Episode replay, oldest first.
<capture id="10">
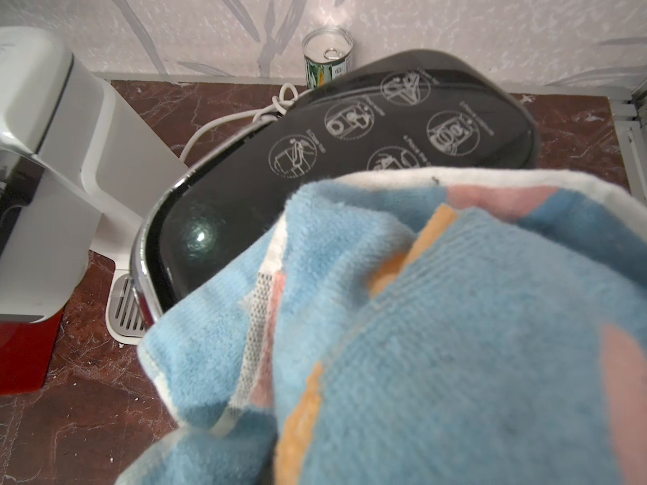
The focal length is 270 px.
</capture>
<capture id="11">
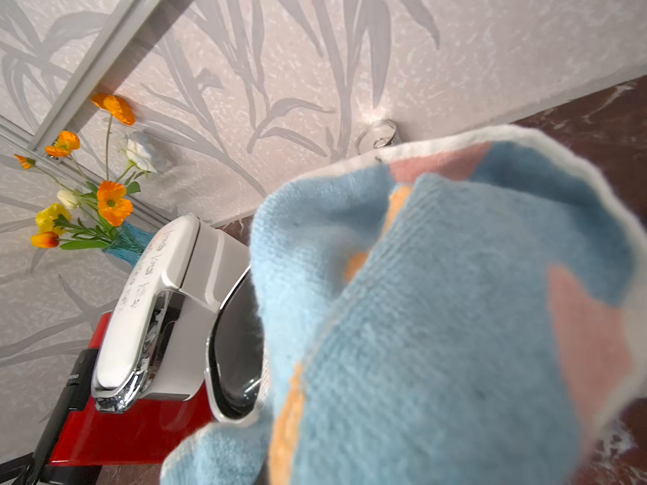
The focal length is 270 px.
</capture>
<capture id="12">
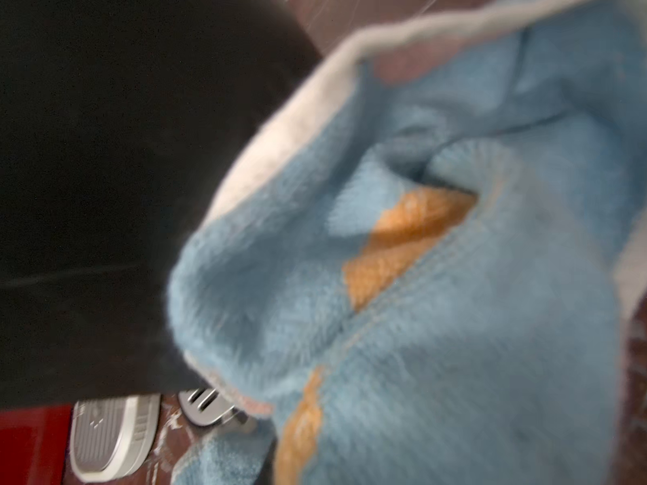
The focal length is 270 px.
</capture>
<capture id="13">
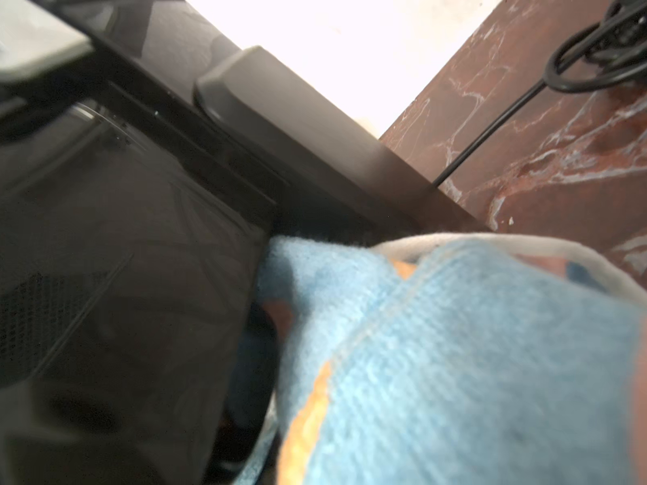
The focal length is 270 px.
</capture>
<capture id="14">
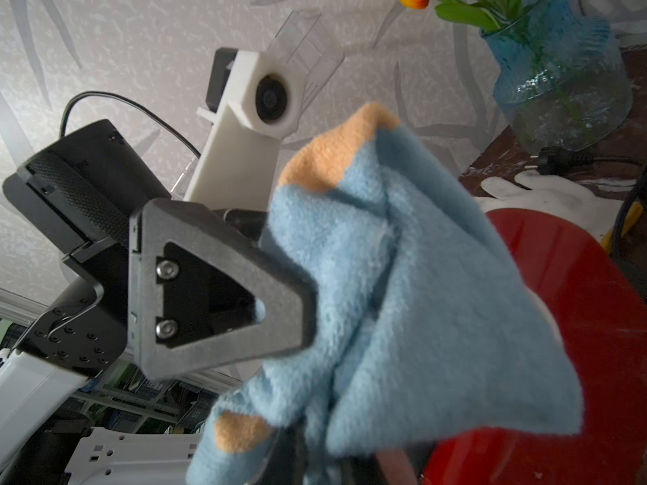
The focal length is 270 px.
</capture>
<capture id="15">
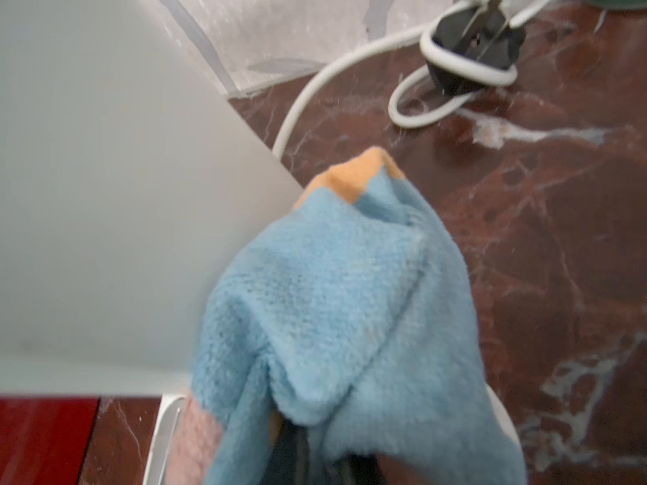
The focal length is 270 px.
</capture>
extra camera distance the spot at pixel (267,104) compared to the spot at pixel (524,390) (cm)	17.5
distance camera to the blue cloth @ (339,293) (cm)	6.6
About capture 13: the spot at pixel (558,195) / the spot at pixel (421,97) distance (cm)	26.7
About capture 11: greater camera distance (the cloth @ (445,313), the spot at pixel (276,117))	spot at pixel (276,117)
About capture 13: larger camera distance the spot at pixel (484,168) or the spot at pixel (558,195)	spot at pixel (484,168)
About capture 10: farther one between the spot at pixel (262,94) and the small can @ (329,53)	spot at pixel (262,94)
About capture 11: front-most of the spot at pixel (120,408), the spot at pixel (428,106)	spot at pixel (120,408)
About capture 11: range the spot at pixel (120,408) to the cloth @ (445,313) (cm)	30.2
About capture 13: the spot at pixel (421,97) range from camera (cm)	38.6
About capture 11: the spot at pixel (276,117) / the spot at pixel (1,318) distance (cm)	70.9
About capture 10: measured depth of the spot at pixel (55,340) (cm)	35.0
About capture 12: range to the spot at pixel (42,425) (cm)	30.4
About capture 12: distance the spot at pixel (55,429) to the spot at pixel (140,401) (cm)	19.8
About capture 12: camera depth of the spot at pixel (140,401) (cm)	22.3
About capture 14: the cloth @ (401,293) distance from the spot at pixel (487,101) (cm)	61.4
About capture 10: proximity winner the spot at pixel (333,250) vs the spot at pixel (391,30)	spot at pixel (333,250)
